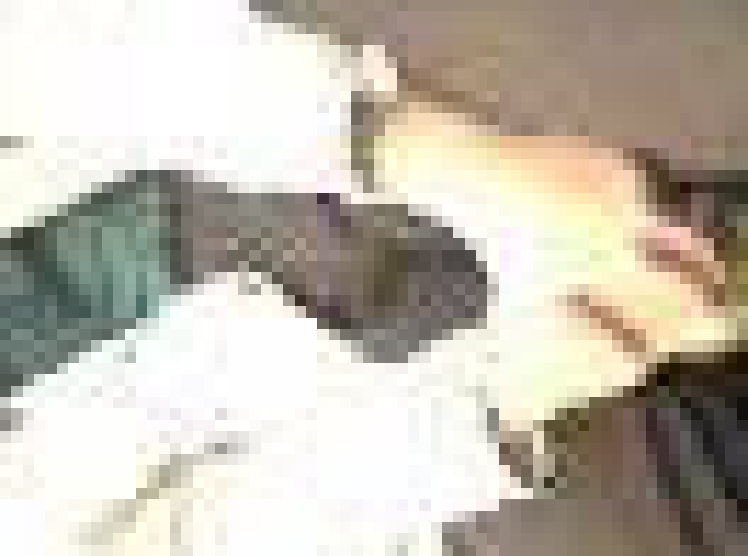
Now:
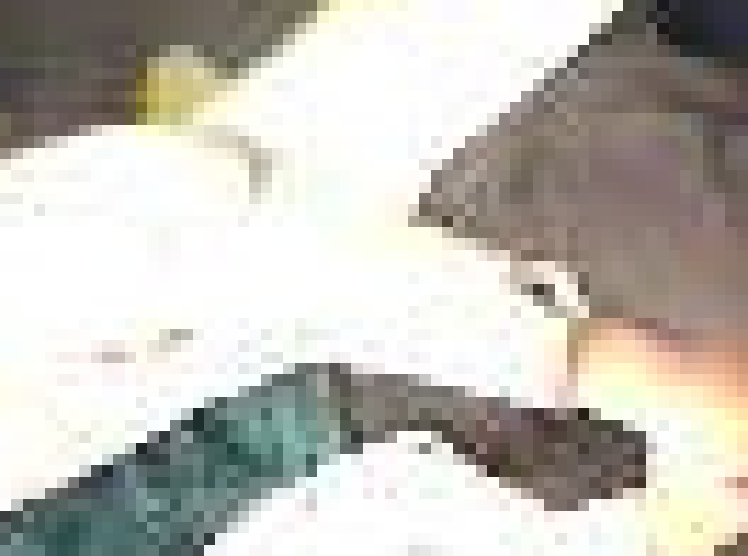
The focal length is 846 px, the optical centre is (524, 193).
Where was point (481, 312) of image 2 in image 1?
[281, 69]
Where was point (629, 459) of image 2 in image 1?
[466, 293]
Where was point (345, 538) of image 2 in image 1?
[167, 392]
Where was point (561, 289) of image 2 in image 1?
[377, 64]
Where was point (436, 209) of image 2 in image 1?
out of view
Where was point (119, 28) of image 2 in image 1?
hidden
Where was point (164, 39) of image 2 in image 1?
hidden
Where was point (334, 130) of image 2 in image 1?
out of view
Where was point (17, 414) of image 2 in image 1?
out of view
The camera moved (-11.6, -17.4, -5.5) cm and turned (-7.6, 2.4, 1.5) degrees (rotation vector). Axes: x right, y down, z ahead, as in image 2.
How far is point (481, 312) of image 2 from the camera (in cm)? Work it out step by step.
Match in image 1: (281, 69)
Lens distortion: small
Without the rotation = (281, 69) rotated by (7.6, -2.4, -1.5) degrees = (230, -44)
Disparity in y = -44 - 312 = -356 px
Pixels from centre = -44 - 193 = -237 px
Depth = (focal length * move down - pixels from centre * move ahead) / disparity = (846 * (-17.4) - (-237) * (-5.5)) / (-356) = (-14720.4 - 1303.5) / (-356) = -16023.9 / (-356) = 45.0 cm
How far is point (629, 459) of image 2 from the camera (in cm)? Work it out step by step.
Match in image 1: (466, 293)
Lens distortion: too large to triangulate
Estimated depth: about 52.4 cm
